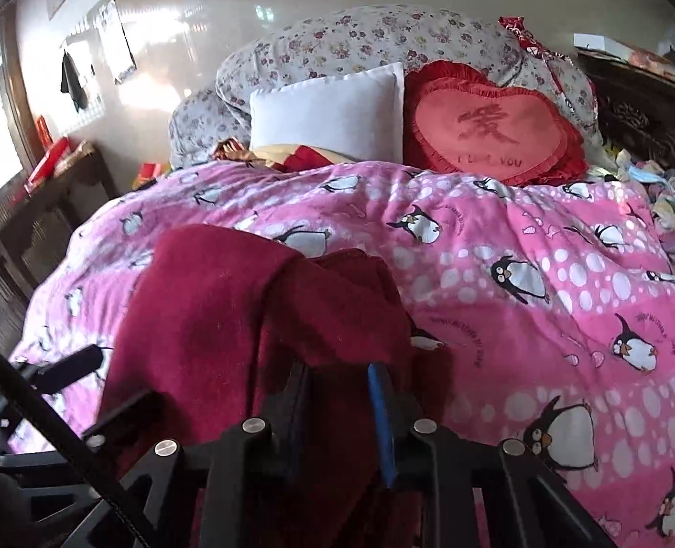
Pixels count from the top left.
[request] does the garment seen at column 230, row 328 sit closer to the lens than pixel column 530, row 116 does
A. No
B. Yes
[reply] B.
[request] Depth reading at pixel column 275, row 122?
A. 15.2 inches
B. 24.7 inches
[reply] B.
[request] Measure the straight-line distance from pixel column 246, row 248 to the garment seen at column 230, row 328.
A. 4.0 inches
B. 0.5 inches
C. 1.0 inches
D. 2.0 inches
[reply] D.
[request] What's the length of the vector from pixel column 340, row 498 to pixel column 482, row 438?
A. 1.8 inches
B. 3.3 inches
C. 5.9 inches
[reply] B.
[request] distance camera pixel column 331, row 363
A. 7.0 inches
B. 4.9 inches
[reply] B.
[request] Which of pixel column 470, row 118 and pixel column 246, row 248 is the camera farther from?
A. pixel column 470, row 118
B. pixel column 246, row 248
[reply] A.
